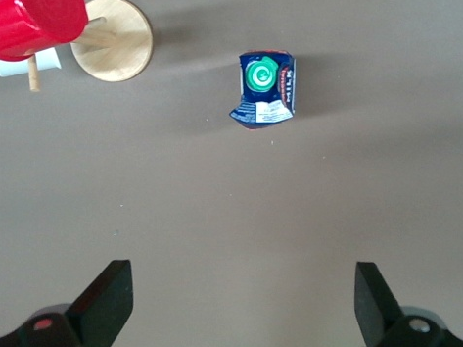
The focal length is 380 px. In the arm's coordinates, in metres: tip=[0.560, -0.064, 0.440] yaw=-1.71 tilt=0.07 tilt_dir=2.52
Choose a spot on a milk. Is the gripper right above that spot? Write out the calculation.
Milk: pixel (264, 88)
Going straight down, the gripper lands at: (270, 137)
Gap right in the picture ≈ 0.000 m
Gap up in the picture ≈ 0.080 m
Picture right, in the arm's axes = (cos(yaw), sin(yaw)) = (cos(-1.71), sin(-1.71)) = (-0.139, -0.990)
Picture up, in the arm's axes = (-sin(yaw), cos(yaw)) = (0.990, -0.139)
Move = gap right × picture right + gap up × picture up = 0.000 × (-0.139, -0.990) + 0.080 × (0.990, -0.139) = (0.079, -0.011) m
Target = tip + move = (0.560, -0.064) + (0.079, -0.011) = (0.639, -0.075) m
Distance to move = √(0.079² + (-0.011)²) = 0.080 m
Lined up (within 0.02 m)? 0.080 ≥ 0.02, so no
